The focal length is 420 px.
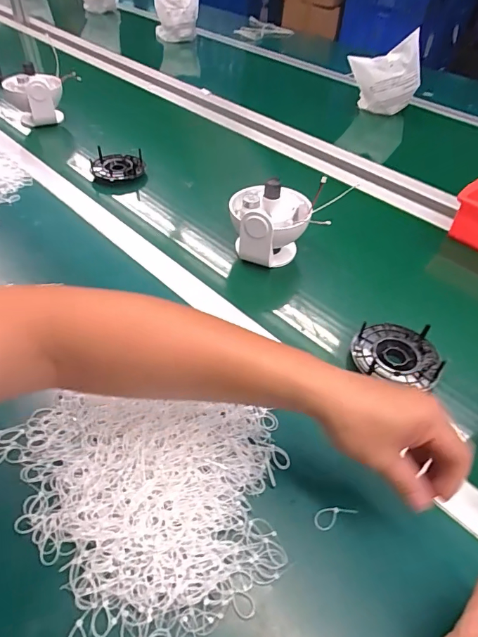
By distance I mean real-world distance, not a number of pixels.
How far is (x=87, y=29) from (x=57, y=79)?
4.190ft

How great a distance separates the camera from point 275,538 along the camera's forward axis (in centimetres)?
36.3

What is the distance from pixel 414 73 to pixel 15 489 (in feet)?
3.768

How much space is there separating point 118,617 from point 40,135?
98.9 centimetres

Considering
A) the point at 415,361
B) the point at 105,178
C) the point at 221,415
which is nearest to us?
the point at 221,415

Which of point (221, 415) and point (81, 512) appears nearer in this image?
point (81, 512)

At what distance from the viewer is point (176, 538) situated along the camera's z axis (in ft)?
1.129

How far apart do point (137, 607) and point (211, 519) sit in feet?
0.269

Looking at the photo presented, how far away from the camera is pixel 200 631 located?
31.6cm

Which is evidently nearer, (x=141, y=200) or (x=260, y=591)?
(x=260, y=591)

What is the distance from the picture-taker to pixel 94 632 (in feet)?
1.025

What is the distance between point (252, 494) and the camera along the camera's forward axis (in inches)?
15.12

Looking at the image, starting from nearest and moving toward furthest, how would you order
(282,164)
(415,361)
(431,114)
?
(415,361), (282,164), (431,114)

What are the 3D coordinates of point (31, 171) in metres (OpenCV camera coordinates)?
(-0.405, -0.287, 0.825)

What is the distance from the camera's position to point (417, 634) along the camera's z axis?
0.319m

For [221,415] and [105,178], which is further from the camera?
[105,178]

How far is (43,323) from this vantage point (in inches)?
12.05

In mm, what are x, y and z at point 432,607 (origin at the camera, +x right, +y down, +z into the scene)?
(153, 227, 332)

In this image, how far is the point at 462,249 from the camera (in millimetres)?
715

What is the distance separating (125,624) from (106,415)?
17.0 cm

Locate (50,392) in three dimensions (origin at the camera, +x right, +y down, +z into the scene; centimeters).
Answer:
(-21.0, 8.2, 46.9)

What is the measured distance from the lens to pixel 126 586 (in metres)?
0.327

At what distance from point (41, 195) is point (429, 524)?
0.753 m
